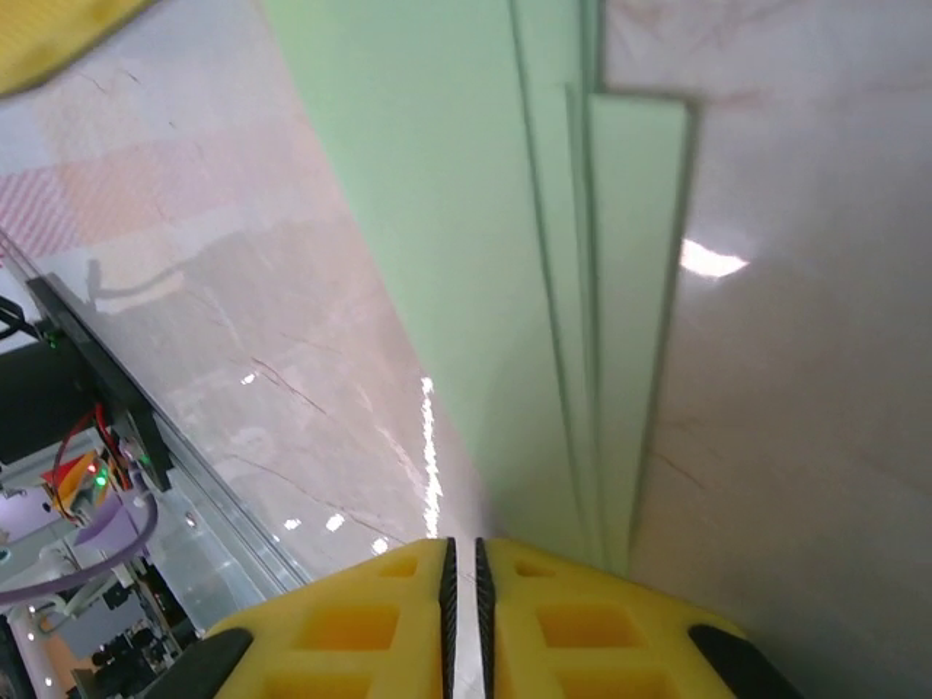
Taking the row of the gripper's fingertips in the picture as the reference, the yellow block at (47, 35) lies above it.
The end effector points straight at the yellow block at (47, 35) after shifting 5cm to the left and 8cm up.
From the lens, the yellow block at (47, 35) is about 7cm away.
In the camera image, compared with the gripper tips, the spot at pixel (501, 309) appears higher.
